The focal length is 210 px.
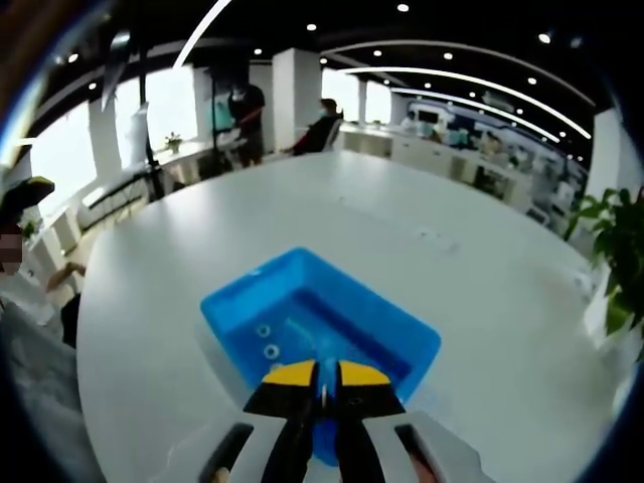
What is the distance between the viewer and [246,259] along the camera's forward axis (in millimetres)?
297

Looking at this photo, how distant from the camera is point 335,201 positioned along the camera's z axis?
1.531 feet

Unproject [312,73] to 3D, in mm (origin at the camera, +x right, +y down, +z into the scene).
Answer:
(-213, -3241, 2750)

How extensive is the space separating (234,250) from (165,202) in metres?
0.42

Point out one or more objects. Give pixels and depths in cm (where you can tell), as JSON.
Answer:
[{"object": "tweezers", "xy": [322, 386]}, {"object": "blue container", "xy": [263, 283], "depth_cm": 20.8}]

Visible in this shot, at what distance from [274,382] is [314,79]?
427.1 cm

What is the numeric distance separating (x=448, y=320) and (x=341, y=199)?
350 mm

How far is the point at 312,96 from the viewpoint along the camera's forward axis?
3.06 metres

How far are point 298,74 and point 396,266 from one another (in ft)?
12.69

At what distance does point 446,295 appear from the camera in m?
0.25

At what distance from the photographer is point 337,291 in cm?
20.8

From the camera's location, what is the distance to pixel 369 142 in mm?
3014

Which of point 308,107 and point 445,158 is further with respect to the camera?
point 308,107

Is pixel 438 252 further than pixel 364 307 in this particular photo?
Yes

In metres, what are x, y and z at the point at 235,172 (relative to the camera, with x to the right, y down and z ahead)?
(-0.326, -0.307, 0.693)

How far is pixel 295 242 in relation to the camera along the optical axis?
0.34 metres

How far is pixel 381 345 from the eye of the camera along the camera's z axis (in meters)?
0.19

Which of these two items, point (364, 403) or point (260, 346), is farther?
point (260, 346)
